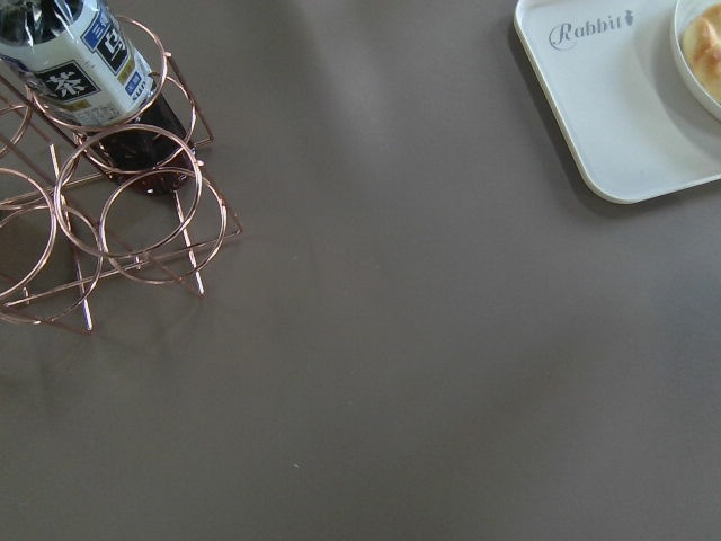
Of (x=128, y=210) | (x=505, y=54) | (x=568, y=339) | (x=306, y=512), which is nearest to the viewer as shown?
(x=306, y=512)

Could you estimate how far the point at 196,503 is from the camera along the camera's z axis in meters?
0.369

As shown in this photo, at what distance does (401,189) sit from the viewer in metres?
0.434

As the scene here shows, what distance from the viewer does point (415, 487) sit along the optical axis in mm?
372

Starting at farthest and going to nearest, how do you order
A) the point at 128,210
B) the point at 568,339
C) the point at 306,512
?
the point at 128,210 → the point at 568,339 → the point at 306,512

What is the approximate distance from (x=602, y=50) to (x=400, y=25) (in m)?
0.183

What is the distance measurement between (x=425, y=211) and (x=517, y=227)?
0.249ft

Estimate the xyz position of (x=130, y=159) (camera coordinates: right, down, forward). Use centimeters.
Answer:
(-16.1, -8.0, 36.6)

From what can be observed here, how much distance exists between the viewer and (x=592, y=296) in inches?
16.18

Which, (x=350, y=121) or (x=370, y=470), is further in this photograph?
(x=350, y=121)

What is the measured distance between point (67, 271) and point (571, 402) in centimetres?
40.1

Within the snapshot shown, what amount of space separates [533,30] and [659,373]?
31.4cm

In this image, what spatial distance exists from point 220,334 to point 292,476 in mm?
118

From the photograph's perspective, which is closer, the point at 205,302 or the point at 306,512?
the point at 306,512

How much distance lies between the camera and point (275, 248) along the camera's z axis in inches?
16.53

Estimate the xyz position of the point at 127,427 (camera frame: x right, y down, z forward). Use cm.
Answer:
(-17.0, 11.2, 38.2)

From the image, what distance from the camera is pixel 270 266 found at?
41.6 cm

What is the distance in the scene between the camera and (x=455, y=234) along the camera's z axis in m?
0.424

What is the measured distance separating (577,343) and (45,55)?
38.9cm

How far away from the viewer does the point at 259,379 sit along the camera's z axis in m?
0.392

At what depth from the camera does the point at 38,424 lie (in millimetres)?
382

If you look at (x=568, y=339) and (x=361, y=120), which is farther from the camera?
(x=361, y=120)

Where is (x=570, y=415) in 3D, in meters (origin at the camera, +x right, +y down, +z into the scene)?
(0.155, 0.105, 0.387)
